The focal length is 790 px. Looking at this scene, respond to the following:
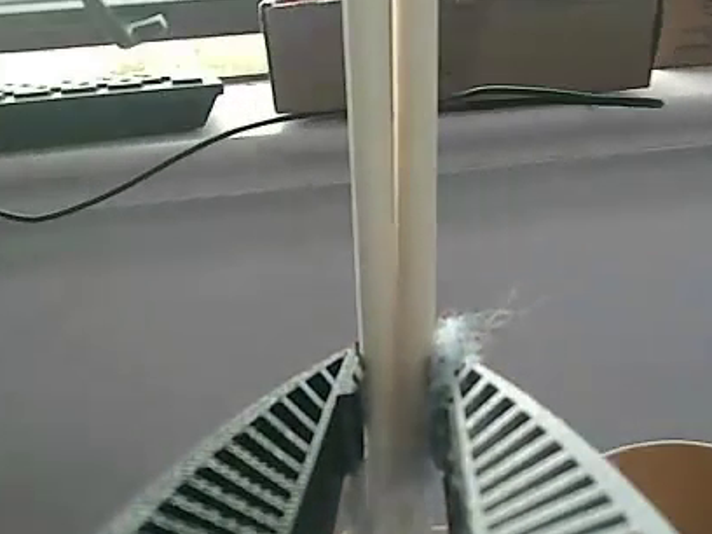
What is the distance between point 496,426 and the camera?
0.110 metres

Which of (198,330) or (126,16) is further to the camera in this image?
(126,16)

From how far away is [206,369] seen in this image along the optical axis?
1.405 feet

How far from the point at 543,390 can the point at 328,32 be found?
0.816ft

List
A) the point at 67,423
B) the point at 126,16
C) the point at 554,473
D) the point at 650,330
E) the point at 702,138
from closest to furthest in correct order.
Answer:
the point at 554,473 < the point at 702,138 < the point at 67,423 < the point at 650,330 < the point at 126,16

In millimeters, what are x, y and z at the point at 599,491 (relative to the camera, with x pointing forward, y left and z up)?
(94, -29, -27)

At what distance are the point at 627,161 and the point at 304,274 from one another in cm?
18.7

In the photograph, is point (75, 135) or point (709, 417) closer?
point (75, 135)

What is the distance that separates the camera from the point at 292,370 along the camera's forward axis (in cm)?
43.5

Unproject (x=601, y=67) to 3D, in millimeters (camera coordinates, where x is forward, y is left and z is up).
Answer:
(361, -114, 93)

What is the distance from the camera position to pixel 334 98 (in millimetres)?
353

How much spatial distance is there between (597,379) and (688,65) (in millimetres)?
192

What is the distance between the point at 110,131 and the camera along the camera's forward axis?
1.134 feet

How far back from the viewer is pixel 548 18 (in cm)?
34.7

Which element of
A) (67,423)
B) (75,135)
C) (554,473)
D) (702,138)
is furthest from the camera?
(67,423)

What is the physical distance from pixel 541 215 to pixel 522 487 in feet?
1.135

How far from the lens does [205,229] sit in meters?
0.403

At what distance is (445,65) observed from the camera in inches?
13.88

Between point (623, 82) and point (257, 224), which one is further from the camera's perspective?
point (257, 224)

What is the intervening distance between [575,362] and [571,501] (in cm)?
38.5

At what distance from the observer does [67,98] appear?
336mm

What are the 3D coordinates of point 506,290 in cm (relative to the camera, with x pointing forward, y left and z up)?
(44.1, -8.5, -1.3)

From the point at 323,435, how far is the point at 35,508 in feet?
1.251
